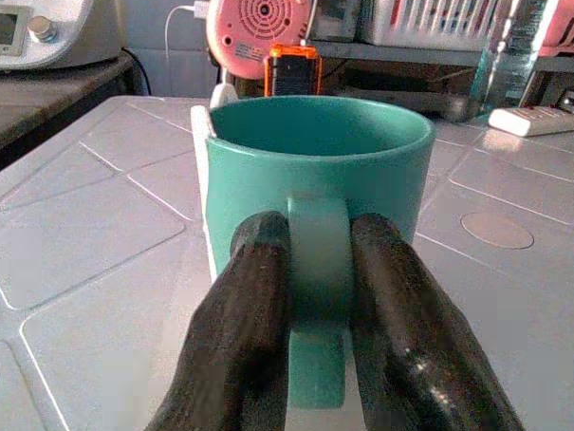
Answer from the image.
Does the teal mug at 318,175 appear deeper in the image than the point at 118,424? (yes/no)
Answer: no
In the actual world, the teal mug at 318,175 is how far from the point at 249,11, in inches? Round it.
Answer: 18 in
What distance is the point at 27,311 from the camera at, in inches? Round it.
Answer: 7 in
Tell me the distance from the camera to the point at 463,166. Give it in inches. Round it.
Answer: 15 in
Checking: how far is the point at 118,424 from the point at 27,311, in inches? Round it.
Answer: 3 in
does the point at 392,295 sit further than 1.4 in away from the lens
(yes/no)
Answer: yes
Quick check: how far is the point at 140,366 from the point at 463,166, in inches? Round it.
Answer: 13 in
